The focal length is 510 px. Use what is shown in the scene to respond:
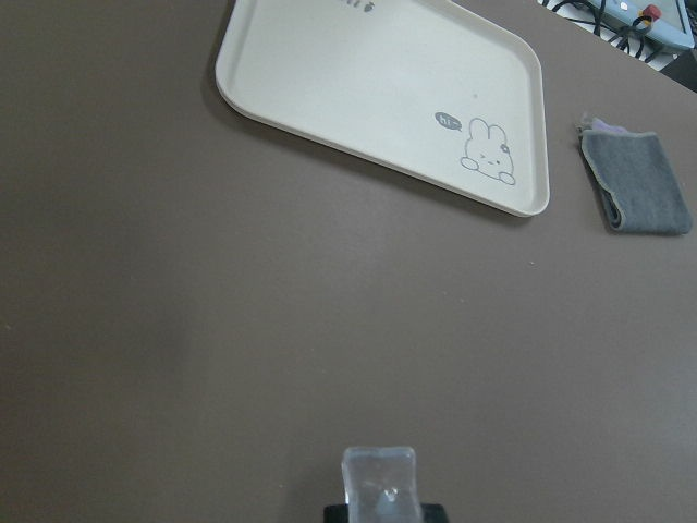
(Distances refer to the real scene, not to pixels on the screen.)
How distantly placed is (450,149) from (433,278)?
0.127 metres

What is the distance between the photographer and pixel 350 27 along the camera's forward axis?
448mm

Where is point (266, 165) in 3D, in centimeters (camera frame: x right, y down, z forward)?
(-5.9, -7.1, 36.3)

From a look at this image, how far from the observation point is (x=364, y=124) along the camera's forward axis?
0.413 metres

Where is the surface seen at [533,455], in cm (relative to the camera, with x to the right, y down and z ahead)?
(13.4, 13.9, 36.8)

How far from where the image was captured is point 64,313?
27.7 cm

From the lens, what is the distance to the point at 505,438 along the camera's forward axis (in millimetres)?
364

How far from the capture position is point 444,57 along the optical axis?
0.487m

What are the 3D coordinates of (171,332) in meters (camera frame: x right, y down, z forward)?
(-0.104, 0.040, 0.296)

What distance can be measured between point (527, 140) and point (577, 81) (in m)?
0.144

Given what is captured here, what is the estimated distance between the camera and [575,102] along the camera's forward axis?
554 millimetres

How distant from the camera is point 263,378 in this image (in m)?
0.308

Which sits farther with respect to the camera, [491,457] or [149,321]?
[491,457]

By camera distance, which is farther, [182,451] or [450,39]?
[450,39]

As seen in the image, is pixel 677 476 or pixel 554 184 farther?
pixel 554 184

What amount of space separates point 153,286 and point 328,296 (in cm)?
11.2

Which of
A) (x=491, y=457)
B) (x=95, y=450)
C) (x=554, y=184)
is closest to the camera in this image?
(x=95, y=450)

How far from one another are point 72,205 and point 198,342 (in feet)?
0.361

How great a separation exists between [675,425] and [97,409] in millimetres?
456

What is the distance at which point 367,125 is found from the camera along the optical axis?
41.4cm

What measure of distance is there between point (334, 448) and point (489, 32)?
0.443m

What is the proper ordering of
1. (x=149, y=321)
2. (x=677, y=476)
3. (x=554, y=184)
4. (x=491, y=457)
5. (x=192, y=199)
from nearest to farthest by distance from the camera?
(x=149, y=321) → (x=192, y=199) → (x=491, y=457) → (x=677, y=476) → (x=554, y=184)

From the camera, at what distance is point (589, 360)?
425 mm
